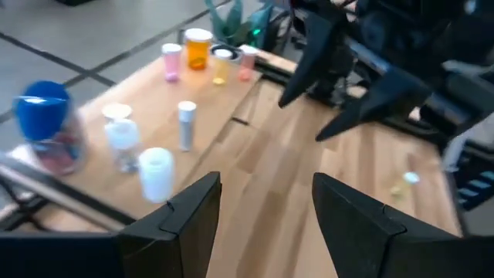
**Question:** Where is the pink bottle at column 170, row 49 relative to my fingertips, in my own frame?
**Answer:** left: 14.1 centimetres / up: 5.8 centimetres / forward: 34.7 centimetres

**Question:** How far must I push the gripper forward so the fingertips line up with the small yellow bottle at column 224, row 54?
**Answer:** 36.6 centimetres

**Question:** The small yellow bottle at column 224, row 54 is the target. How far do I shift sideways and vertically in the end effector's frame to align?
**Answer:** left: 5.4 centimetres / up: 4.9 centimetres

